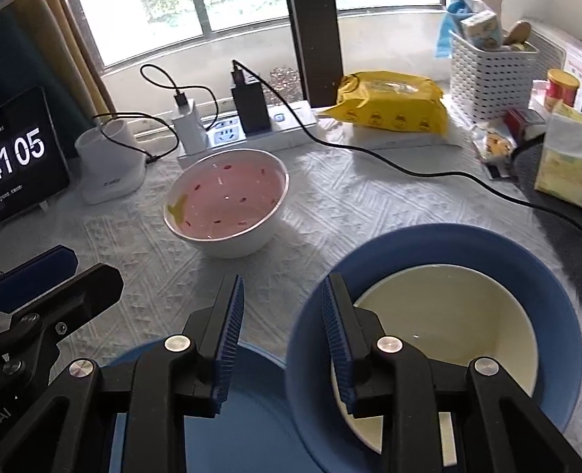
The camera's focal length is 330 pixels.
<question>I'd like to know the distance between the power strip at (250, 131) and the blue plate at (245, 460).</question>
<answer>About 35.7 cm.</answer>
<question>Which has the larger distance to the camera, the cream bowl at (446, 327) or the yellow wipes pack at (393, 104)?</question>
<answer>Farther: the yellow wipes pack</answer>
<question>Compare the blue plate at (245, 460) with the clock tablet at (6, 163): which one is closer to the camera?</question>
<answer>Pretty sure it's the blue plate.</answer>
